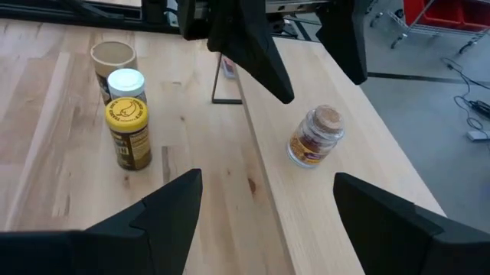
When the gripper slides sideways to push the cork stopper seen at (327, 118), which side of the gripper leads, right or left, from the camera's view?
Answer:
right
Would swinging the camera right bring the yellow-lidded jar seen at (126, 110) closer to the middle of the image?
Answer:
no
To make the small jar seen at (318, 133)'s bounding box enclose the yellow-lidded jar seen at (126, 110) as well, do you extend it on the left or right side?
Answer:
left
